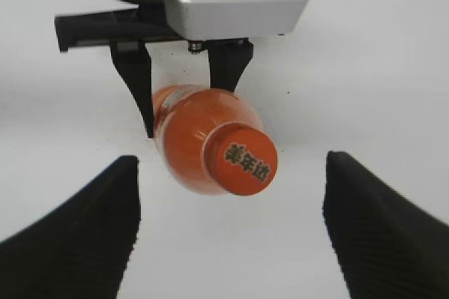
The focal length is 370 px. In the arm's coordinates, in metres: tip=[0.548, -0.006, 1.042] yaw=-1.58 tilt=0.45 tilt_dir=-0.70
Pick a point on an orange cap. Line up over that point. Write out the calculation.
Orange cap: at (246, 159)
Where the gripper would land: (207, 158)
Error right in the picture ≈ 0.015 m
Error up in the picture ≈ 0.000 m
Picture right, in the arm's axes = (cos(yaw), sin(yaw)) = (cos(-1.58), sin(-1.58)) = (-0.009, -1.000)
Picture up, in the arm's axes = (-sin(yaw), cos(yaw)) = (1.000, -0.009)
Move = error right * picture right + error up * picture up = 0.015 * (-0.009, -1.000) + 0.000 * (1.000, -0.009) = (0.000, -0.015) m
Target = tip + move = (0.548, -0.006) + (0.000, -0.015) = (0.548, -0.021) m
Length of the move = sqrt(0.000^2 + (-0.015)^2) = 0.015 m
Lined up before the move (within 0.02 m)? 0.015 < 0.02, so yes
